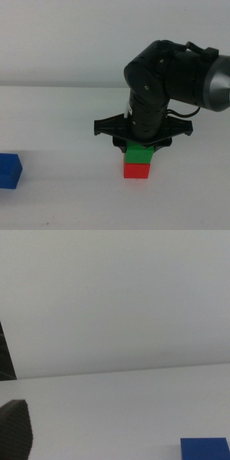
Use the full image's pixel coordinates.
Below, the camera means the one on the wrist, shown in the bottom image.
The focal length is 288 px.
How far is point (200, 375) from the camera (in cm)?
56.5
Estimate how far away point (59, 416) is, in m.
0.48
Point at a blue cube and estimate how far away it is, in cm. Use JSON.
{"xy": [205, 449], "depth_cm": 32.0}
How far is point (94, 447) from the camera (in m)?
0.40
